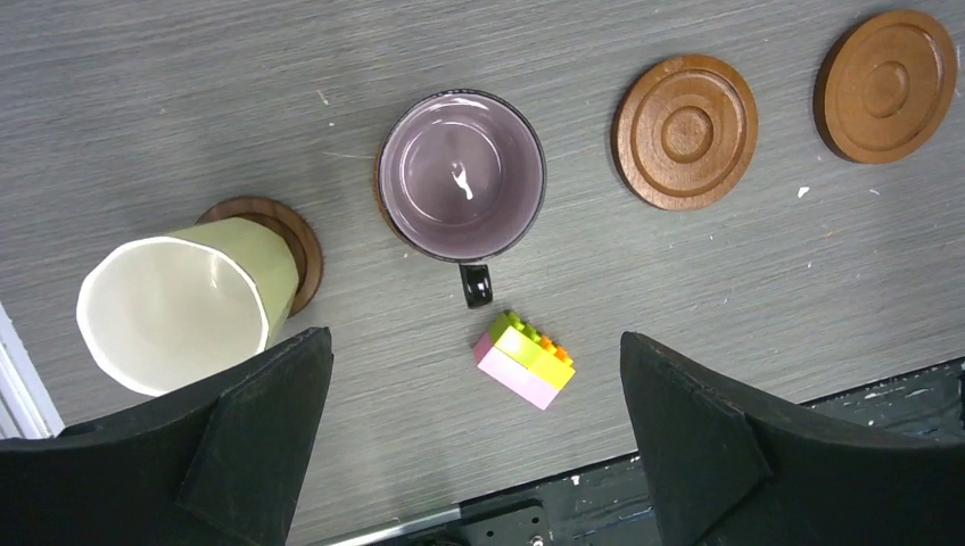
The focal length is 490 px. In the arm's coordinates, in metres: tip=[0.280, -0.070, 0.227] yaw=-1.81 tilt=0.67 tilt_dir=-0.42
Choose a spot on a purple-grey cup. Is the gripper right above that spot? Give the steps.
Purple-grey cup: pixel (460, 170)
Where the gripper would land: (445, 262)
Offset right in the picture ≈ 0.018 m
Offset up in the picture ≈ 0.049 m
Picture right, in the arm's axes = (cos(yaw), sin(yaw)) = (cos(-1.81), sin(-1.81)) = (-0.237, -0.972)
Picture up, in the arm's axes = (-sin(yaw), cos(yaw)) = (0.972, -0.237)
Move = offset right × picture right + offset up × picture up = 0.018 × (-0.237, -0.972) + 0.049 × (0.972, -0.237) = (0.043, -0.029) m
Goal = tip + move = (0.280, -0.070) + (0.043, -0.029) = (0.323, -0.099) m
Length of the move = √(0.043² + (-0.029)²) = 0.052 m
Lined up (within 0.02 m)? 0.052 ≥ 0.02, so no
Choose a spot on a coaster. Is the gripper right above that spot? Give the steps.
Coaster: pixel (685, 125)
Where the gripper would land: (445, 262)
Offset right in the picture ≈ 0.182 m
Offset up in the picture ≈ 0.080 m
Picture right, in the arm's axes = (cos(yaw), sin(yaw)) = (cos(-1.81), sin(-1.81)) = (-0.237, -0.972)
Picture up, in the arm's axes = (-sin(yaw), cos(yaw)) = (0.972, -0.237)
Move = offset right × picture right + offset up × picture up = 0.182 × (-0.237, -0.972) + 0.080 × (0.972, -0.237) = (0.035, -0.196) m
Goal = tip + move = (0.280, -0.070) + (0.035, -0.196) = (0.315, -0.266) m
Length of the move = √(0.035² + (-0.196)²) = 0.199 m
Lined up (within 0.02 m)? 0.199 ≥ 0.02, so no
